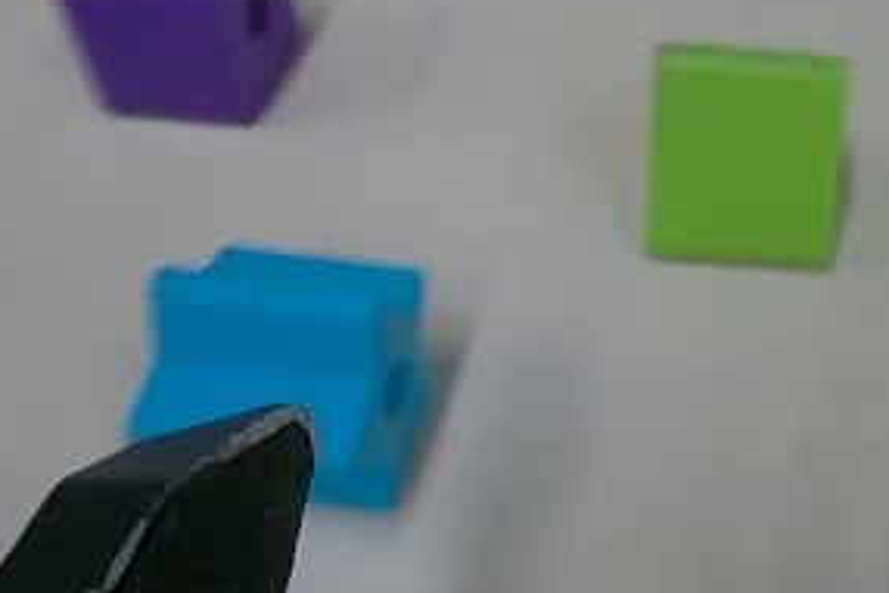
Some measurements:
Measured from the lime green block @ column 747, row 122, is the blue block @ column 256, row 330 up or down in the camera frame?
down
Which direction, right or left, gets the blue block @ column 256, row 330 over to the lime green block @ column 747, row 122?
right
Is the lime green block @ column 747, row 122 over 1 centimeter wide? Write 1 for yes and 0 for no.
1
